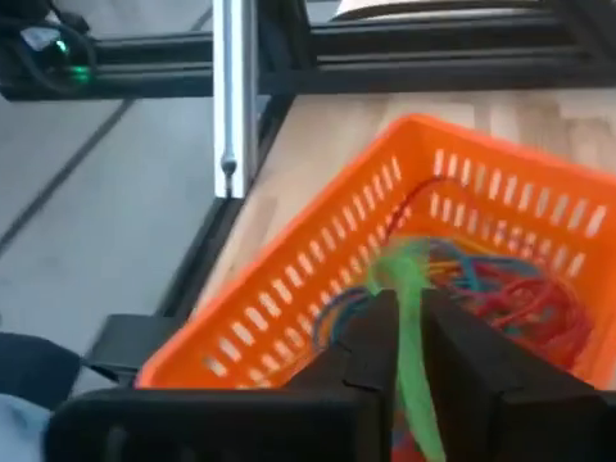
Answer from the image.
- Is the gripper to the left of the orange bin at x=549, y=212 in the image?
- yep
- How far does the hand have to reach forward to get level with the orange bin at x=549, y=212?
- 65 millimetres
